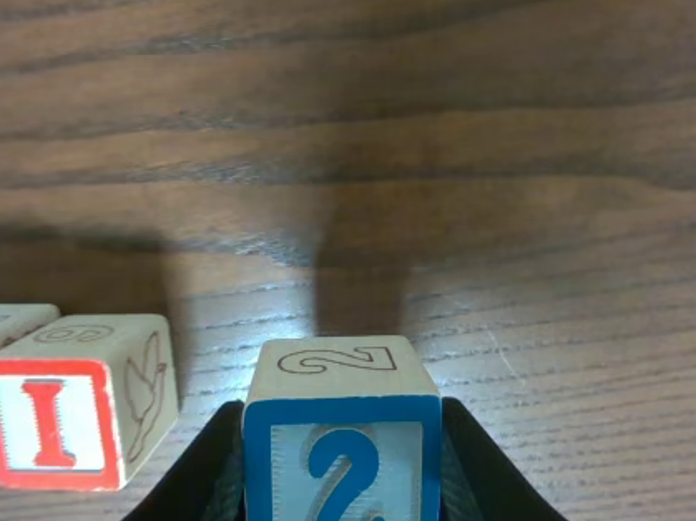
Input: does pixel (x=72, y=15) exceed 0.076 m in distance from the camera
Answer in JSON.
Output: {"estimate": true}
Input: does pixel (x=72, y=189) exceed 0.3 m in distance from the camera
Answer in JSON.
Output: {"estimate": false}
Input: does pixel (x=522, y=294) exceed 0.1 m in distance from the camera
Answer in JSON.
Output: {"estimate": true}
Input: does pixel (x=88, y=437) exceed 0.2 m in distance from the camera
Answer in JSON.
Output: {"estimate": false}
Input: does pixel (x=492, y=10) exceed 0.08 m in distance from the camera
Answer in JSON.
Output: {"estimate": true}
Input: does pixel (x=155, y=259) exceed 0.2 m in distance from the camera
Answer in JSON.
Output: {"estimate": false}
